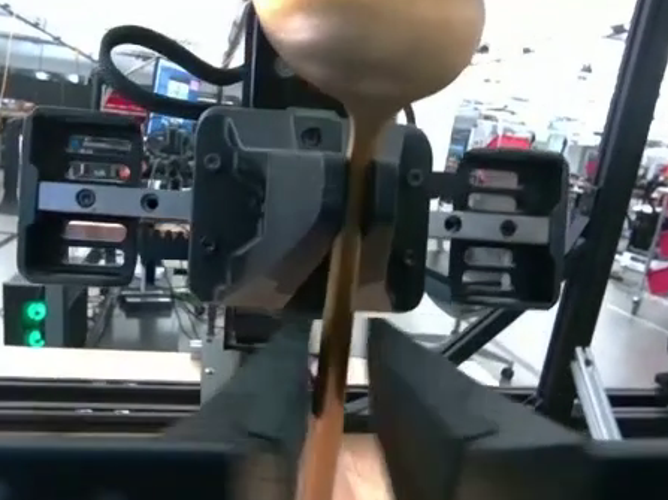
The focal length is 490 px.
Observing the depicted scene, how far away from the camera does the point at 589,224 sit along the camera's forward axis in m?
0.542

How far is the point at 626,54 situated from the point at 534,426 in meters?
0.584

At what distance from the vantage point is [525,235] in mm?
176

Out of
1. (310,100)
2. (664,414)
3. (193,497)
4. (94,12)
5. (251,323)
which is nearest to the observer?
(193,497)

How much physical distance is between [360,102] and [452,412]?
0.056 metres

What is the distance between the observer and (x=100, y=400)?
498mm

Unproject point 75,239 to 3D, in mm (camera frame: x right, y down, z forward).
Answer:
(-88, -4, 159)

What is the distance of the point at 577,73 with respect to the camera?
4.223 meters

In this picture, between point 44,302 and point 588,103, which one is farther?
point 588,103

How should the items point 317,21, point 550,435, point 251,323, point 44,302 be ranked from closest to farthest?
1. point 550,435
2. point 317,21
3. point 251,323
4. point 44,302

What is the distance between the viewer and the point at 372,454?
497 mm

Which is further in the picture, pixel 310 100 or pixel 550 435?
pixel 310 100

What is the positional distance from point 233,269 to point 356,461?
40.2cm

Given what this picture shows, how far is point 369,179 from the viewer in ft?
0.307

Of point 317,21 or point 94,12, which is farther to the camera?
point 94,12

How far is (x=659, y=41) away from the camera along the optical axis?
508mm

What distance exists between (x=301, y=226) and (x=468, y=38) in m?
0.047

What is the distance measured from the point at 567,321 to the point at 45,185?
56.4 cm

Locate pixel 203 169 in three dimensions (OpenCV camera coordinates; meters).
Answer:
(-0.039, -0.024, 0.143)

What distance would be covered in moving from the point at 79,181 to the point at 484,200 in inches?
5.62

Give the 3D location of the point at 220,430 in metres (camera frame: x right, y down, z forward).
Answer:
(-0.014, 0.022, 0.058)

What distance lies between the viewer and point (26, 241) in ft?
0.479

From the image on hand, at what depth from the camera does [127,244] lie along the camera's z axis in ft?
0.535
